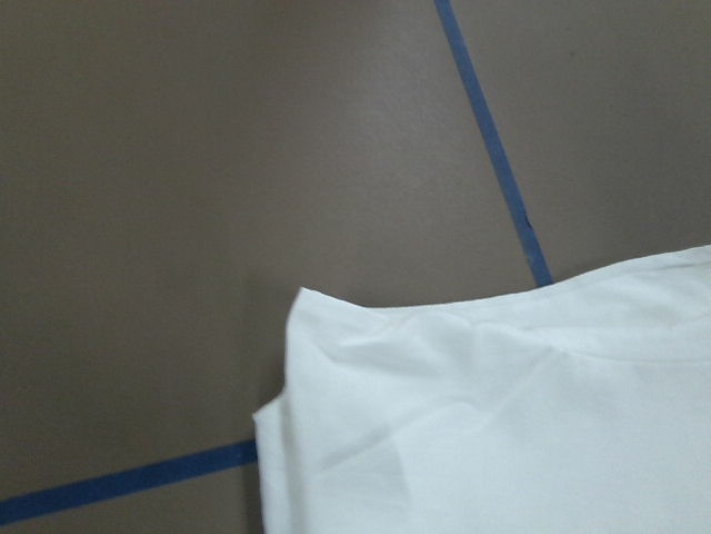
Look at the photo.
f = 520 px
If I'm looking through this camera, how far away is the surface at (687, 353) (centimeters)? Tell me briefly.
26.5 centimetres, roughly.
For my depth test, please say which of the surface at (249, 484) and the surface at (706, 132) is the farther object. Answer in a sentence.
The surface at (706, 132) is further.
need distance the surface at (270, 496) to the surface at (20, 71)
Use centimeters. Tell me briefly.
Around 25.1 centimetres, point to point.
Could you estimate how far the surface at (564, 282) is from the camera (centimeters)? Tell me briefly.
Looks like 27.2 centimetres.
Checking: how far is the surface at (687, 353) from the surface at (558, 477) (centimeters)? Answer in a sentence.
They're about 9.9 centimetres apart.
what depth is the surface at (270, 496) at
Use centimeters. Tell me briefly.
Roughly 21.5 centimetres from the viewpoint.
